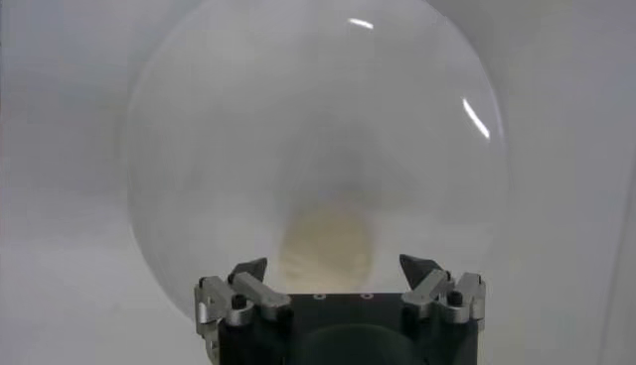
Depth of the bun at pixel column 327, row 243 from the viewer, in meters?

The bun at pixel column 327, row 243 lies at roughly 0.287 m from the camera.

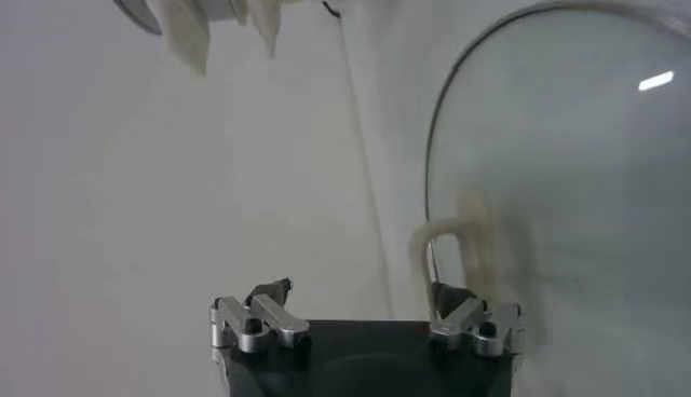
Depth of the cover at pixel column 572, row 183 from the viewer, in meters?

The cover at pixel column 572, row 183 lies at roughly 0.180 m from the camera.

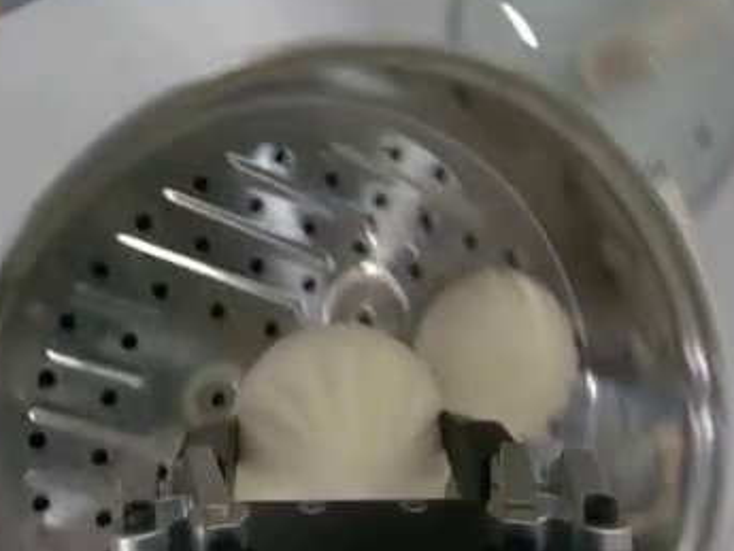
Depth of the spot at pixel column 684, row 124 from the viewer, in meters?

The spot at pixel column 684, row 124 lies at roughly 0.584 m from the camera.

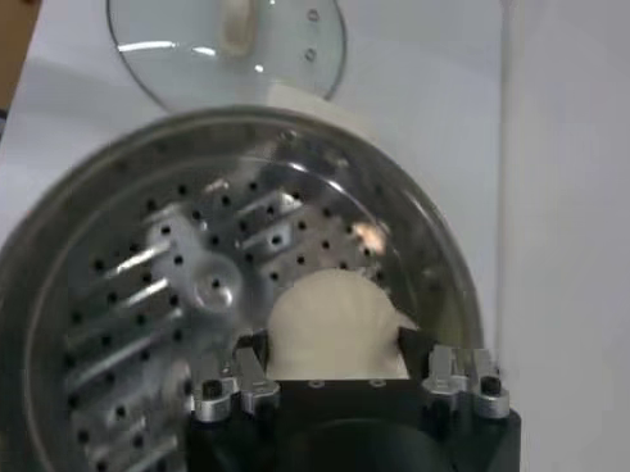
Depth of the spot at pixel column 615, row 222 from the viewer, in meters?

The spot at pixel column 615, row 222 lies at roughly 0.439 m from the camera.

